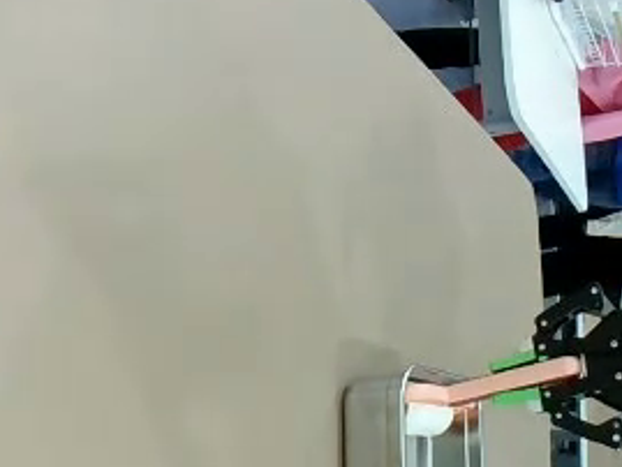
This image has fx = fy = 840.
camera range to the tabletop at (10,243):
37.0 cm
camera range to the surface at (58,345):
38.6 cm
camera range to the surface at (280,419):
54.9 cm
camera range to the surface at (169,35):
50.0 cm
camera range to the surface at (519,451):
101.6 cm
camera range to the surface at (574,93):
175.5 cm
